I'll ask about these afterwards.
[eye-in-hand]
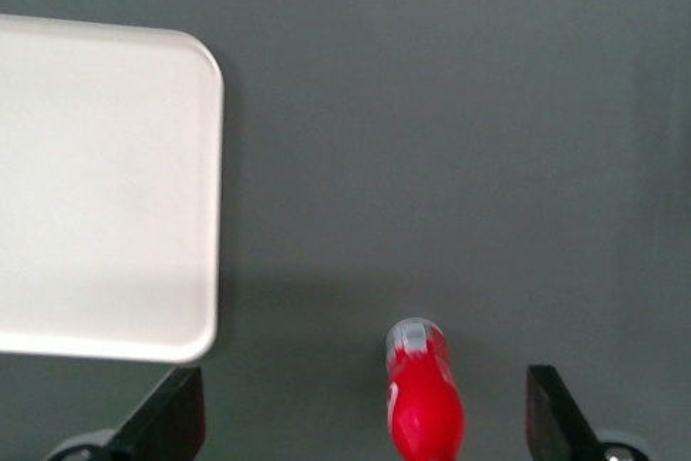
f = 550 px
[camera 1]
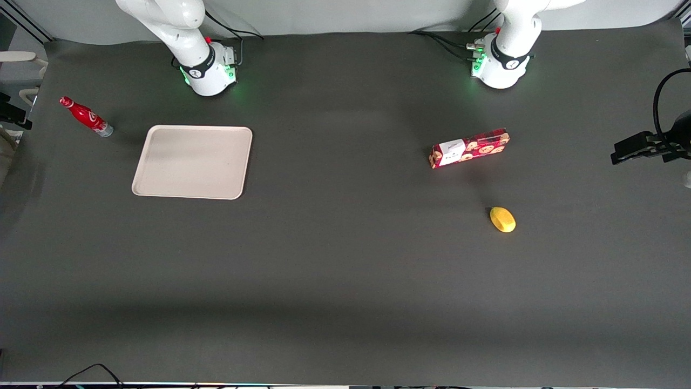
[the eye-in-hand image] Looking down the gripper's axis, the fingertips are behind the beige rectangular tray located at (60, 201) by 27.7 cm.
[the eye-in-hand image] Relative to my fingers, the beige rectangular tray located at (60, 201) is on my left.
